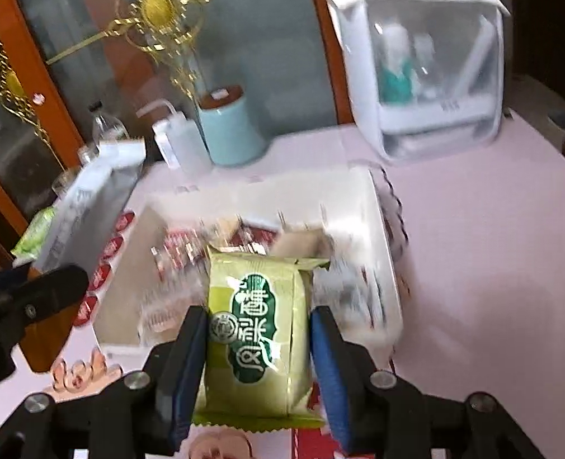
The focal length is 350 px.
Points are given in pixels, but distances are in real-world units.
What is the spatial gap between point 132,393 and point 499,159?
0.61 m

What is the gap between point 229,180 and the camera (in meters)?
0.61

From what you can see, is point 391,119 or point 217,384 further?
point 391,119

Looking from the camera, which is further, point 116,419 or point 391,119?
point 391,119

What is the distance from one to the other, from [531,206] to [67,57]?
91.0cm

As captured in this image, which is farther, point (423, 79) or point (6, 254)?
point (6, 254)

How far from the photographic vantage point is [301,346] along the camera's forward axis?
11.4 cm

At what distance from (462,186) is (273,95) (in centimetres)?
40.9

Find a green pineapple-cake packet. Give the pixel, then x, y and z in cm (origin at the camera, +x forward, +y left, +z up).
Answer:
(257, 332), at (11.5, 0.8, -3.6)

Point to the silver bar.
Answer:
(89, 209)

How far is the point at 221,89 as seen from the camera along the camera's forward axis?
59.0 cm

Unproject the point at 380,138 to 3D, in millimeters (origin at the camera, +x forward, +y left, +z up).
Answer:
(497, -152, 138)

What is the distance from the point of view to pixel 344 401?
0.08 m

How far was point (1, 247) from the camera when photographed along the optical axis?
3.488 ft

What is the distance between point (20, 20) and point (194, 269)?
68.1cm

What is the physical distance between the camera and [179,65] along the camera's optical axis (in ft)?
1.99

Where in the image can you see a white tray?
[373,232]

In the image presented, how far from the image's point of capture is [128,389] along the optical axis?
0.240 ft

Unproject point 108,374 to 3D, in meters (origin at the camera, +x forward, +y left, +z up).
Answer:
(0.361, 0.214, -0.183)

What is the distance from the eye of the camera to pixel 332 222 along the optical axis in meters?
0.47
